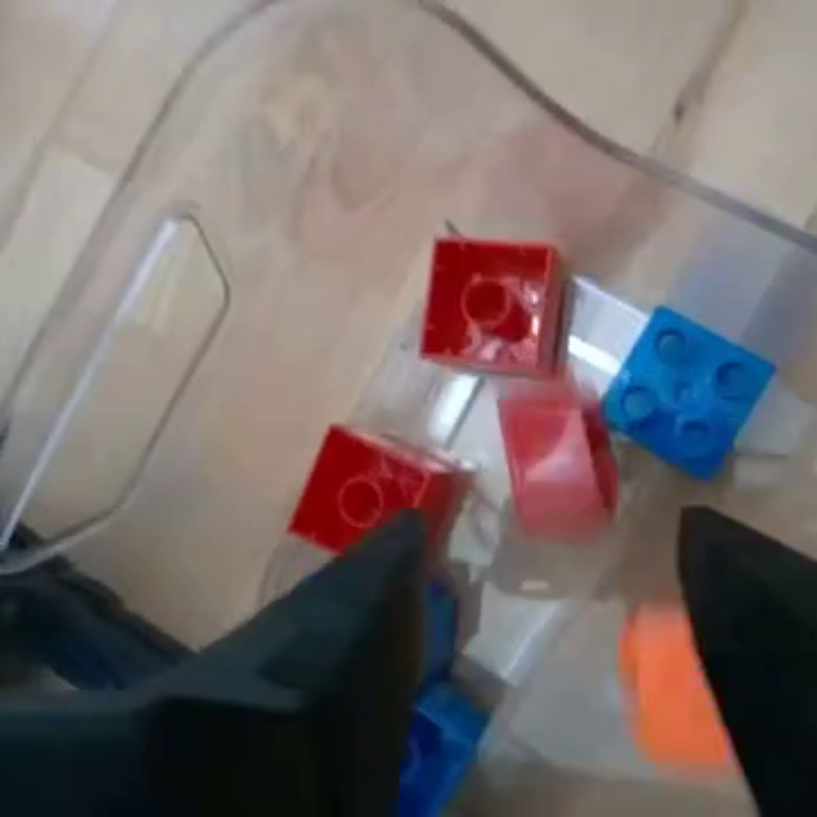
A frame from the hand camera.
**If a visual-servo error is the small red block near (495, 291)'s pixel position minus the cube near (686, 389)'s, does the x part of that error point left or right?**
left

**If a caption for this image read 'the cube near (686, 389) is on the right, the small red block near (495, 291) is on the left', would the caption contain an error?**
no

